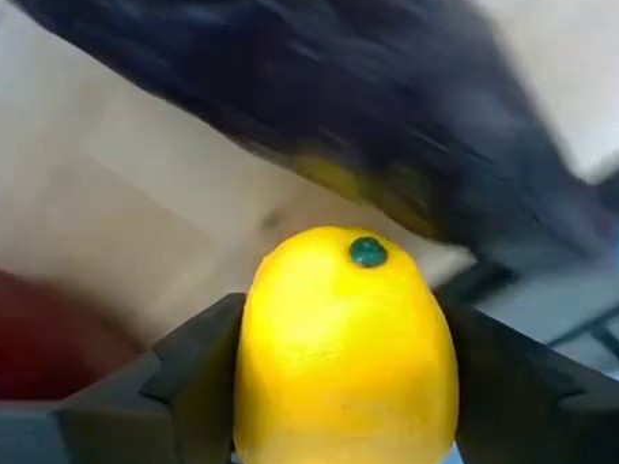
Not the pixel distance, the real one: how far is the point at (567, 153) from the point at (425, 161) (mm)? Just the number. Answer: 54
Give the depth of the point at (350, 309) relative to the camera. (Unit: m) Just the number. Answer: 0.080
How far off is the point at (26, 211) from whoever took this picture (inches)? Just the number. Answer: 4.4
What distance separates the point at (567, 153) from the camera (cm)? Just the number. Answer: 11.3
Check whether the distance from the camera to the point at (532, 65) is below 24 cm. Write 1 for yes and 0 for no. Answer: 1
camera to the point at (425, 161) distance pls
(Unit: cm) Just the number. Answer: 8.3
